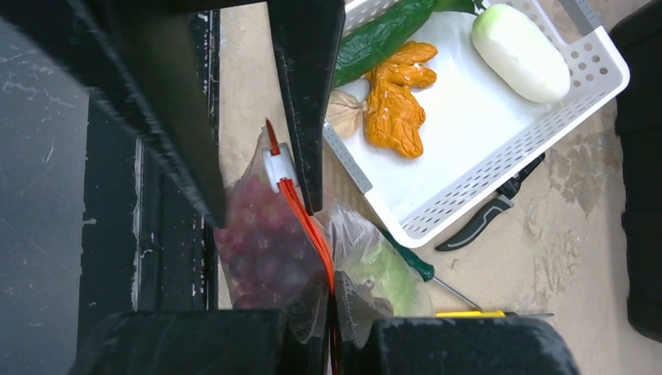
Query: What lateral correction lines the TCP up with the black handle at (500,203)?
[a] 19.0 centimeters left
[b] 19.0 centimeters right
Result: b
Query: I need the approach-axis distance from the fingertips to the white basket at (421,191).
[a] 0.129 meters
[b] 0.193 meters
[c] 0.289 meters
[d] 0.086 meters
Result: b
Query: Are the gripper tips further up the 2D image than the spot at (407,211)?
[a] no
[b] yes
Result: a
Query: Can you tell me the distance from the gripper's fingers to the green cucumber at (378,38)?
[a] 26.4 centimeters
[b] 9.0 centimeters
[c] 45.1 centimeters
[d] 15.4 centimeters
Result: a
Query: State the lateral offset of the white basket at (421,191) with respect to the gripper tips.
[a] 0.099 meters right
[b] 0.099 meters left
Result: a
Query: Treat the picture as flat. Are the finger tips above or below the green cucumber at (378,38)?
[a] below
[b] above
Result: a
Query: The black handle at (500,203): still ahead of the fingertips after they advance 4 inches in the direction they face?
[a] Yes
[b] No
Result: a
